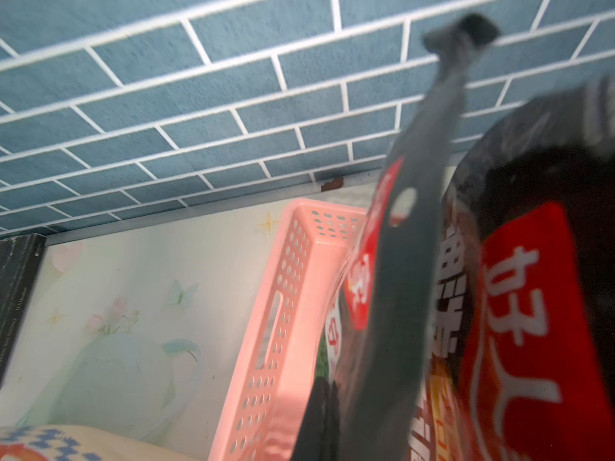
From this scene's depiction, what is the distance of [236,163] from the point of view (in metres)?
0.373

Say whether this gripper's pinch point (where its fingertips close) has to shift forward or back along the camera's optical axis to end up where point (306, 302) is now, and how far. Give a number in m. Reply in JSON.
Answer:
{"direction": "forward", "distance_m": 0.221}

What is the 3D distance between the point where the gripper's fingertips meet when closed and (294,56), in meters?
0.264

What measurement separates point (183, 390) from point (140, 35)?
337mm

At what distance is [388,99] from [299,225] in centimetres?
16.9

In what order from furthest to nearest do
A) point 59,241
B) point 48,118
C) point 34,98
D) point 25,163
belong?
point 59,241 > point 25,163 > point 48,118 > point 34,98

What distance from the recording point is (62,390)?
1.119 ft

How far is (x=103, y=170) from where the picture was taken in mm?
370

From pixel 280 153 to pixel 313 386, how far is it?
0.314m

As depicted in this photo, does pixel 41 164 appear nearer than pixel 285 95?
No

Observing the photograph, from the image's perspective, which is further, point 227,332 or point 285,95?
point 227,332

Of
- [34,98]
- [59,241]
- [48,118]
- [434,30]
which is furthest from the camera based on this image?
[59,241]

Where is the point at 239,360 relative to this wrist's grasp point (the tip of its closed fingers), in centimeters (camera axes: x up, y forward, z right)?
(-5.1, 13.1, -6.5)

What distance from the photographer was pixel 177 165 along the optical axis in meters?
0.371

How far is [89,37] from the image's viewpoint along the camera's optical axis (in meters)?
0.240

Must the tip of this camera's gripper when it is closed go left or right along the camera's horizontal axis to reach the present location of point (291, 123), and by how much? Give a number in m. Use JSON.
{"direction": "left", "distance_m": 0.025}

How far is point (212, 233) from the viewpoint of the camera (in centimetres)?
39.7

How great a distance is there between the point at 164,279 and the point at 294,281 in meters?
0.205

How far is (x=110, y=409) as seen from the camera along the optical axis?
31.6 cm

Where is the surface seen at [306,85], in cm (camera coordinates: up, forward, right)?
(14.2, 27.8, 0.0)

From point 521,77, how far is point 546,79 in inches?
1.32

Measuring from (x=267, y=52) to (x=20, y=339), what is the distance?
494 millimetres

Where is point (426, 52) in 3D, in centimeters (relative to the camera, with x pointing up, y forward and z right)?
(16.4, 25.5, 11.9)

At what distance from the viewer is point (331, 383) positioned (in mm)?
81

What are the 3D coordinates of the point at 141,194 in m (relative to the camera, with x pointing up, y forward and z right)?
(0.051, 0.418, -0.253)

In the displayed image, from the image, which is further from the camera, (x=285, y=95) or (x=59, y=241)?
(x=59, y=241)

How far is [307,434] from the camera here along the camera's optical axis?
0.212 feet
